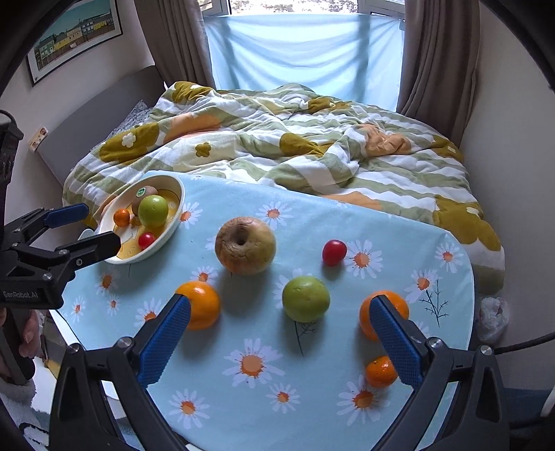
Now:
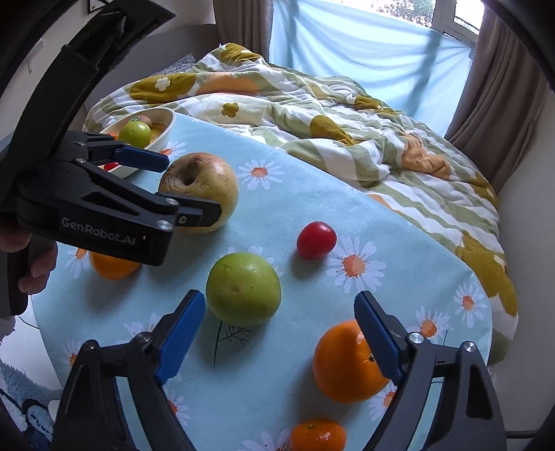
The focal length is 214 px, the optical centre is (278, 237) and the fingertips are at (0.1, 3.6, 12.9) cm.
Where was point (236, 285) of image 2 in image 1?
[307, 297]
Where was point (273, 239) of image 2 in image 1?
[305, 260]
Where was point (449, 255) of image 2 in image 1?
[426, 227]
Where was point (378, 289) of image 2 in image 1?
[382, 270]
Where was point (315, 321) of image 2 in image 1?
[351, 302]
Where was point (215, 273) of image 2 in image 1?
[289, 295]
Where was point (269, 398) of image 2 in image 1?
[343, 358]
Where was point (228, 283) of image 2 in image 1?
[301, 297]
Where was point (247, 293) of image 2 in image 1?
[315, 299]
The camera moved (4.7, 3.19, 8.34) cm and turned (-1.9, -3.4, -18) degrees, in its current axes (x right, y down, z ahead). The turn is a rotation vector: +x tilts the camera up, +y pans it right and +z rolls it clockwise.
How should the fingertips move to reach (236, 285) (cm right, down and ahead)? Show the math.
Match in image 1: (307, 297)
Lens distortion: small
Without the rotation = (307, 297) rotated by (1.9, 3.4, 18) degrees = (301, 298)
Parallax in x = 301 − 236 = 65 px
Pixels from centre = 301 − 278 = 23 px
Depth = (focal length × move right − pixels from centre × move ahead) / parallax = (214 × 4.7 − 23 × 8.34) / 65 = (1005.8 − 191.82) / 65 = 813.98 / 65 = 12.5 cm
Right of the camera = (x − centre x) × depth / focal length = (236 − 278) × 12.5 / 214 = -2.5 cm
Down from the camera = (y − centre y) × depth / focal length = (285 − 237) × 12.5 / 214 = 2.8 cm
From the fingertips = (right, down, depth) − fingertips = (-2.5, 2.8, 12.5) − (0.1, 3.6, 12.9) = (-2.6, -0.8, -0.4) cm
Between the fingers? maybe
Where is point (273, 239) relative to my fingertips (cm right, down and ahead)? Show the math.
Match in image 1: (305, 260)
Lens distortion: small
Without the rotation = (305, 260) rotated by (1.9, 3.4, 18) degrees = (310, 262)
Parallax in x = 310 − 273 = 37 px
Pixels from centre = 310 − 278 = 32 px
Depth = (focal length × move right − pixels from centre × move ahead) / parallax = (214 × 4.7 − 32 × 8.34) / 37 = (1005.8 − 266.88) / 37 = 738.92 / 37 = 20.0 cm
Right of the camera = (x − centre x) × depth / focal length = (273 − 278) × 20.0 / 214 = -0.5 cm
Down from the camera = (y − centre y) × depth / focal length = (239 − 237) × 20.0 / 214 = 0.2 cm
From the fingertips = (right, down, depth) − fingertips = (-0.5, 0.2, 20.0) − (0.1, 3.6, 12.9) = (-0.6, -3.4, 7.1) cm
Between the fingers? no
